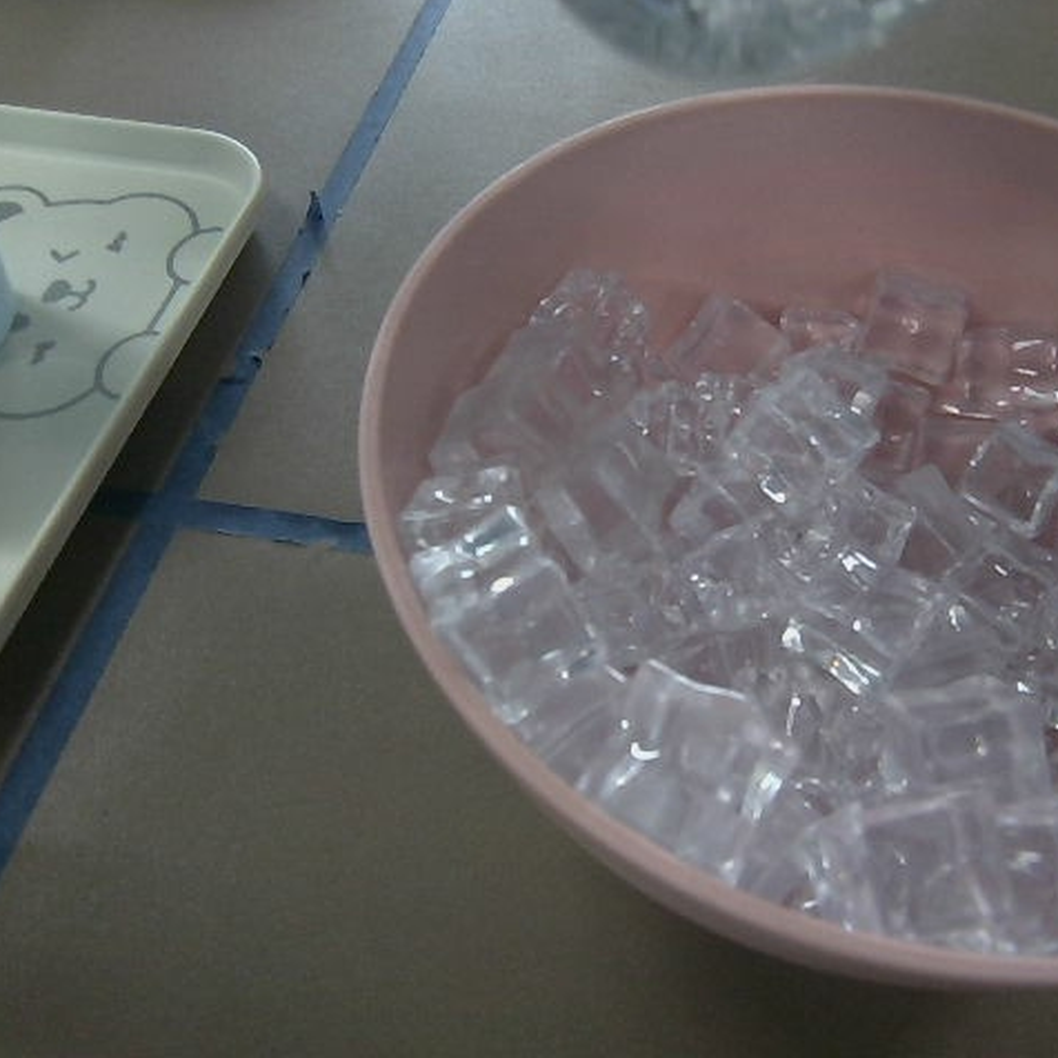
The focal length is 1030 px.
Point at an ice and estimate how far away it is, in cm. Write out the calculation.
Pixel: (916, 318)
Edges: (868, 313), (957, 340)
Size in pixels = √((957 - 868)² + (340 - 313)²) = 93 px
Real size ≈ 2.2 cm
Distance from the camera = focal length · real size / size in pixels = 1030 · 2.2 / 93 = 24.4 cm
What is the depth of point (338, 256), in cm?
34.1
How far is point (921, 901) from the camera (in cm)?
16.3
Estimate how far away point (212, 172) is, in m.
0.357
